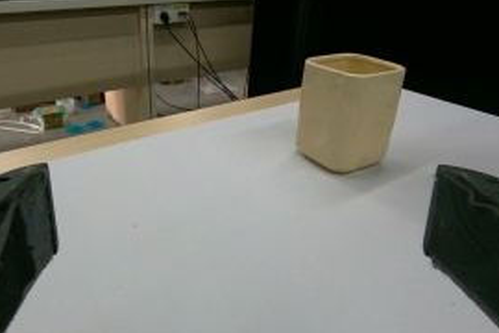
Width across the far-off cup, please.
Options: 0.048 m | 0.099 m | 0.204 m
0.099 m
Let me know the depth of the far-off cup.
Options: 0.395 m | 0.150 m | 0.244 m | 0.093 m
0.395 m
